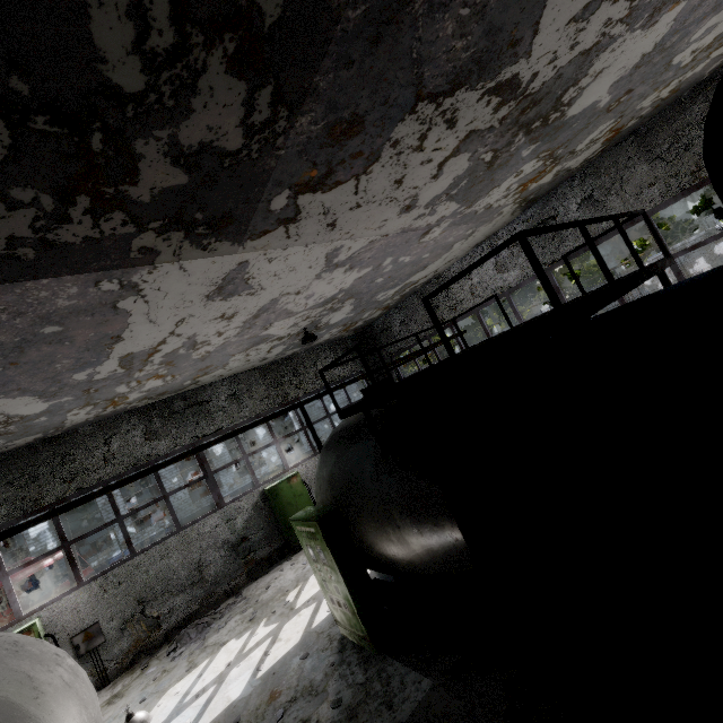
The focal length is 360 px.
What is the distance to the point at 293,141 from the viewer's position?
3949 mm

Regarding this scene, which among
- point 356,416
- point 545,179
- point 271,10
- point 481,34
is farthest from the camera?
point 545,179

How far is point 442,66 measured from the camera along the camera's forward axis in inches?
153

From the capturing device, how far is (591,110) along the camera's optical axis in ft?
21.3

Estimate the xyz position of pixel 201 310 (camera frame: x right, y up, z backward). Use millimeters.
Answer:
(-3111, 1000, -7035)

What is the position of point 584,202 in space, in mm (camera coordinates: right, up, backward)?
(5950, 4233, -9641)

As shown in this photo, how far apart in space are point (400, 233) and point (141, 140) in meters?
5.62

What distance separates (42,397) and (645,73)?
1285 centimetres

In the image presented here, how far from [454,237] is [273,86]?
777 centimetres

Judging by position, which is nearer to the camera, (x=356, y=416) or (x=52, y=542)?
(x=356, y=416)

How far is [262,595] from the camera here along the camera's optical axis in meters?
10.6

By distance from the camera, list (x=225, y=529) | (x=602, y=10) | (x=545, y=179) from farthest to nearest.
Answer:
(x=225, y=529) > (x=545, y=179) > (x=602, y=10)

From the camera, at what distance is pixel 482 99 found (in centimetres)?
477

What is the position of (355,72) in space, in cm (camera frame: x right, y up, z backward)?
(-6, 277, -347)

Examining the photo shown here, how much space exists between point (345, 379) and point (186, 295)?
11025 mm

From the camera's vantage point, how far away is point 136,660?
33.2 ft

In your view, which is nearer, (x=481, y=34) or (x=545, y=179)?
(x=481, y=34)

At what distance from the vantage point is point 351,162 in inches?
187

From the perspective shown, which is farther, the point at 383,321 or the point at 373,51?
the point at 383,321

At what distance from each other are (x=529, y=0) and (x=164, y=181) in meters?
4.07

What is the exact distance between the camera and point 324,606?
847 cm

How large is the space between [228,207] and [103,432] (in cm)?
1033

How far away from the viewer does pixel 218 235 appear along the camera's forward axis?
4965mm
